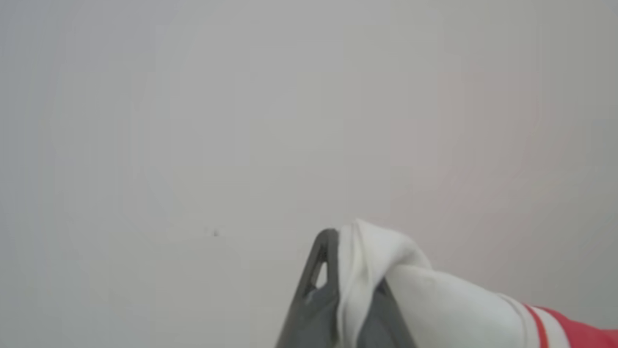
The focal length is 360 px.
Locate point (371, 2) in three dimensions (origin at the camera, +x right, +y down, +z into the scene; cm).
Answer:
(5.7, -15.5, 32.6)

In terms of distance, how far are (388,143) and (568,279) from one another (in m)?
0.316

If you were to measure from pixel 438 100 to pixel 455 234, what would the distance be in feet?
0.522

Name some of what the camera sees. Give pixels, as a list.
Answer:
- white cuff (461, 342)

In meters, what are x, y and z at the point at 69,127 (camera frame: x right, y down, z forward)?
(-0.223, -0.043, 0.354)

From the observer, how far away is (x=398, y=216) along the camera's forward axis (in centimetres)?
39.5

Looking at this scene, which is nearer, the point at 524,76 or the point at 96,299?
the point at 524,76

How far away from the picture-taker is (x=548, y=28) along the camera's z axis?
0.334 m

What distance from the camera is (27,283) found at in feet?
1.355

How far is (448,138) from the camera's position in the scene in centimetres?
36.7

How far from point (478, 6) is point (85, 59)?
0.362 metres

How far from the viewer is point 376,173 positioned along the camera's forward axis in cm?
37.7

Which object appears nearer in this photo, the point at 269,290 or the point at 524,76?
the point at 524,76

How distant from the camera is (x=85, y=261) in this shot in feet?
1.321

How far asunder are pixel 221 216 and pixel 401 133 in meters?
0.207

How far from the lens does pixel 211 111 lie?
13.89 inches

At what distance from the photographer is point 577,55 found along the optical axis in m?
0.341
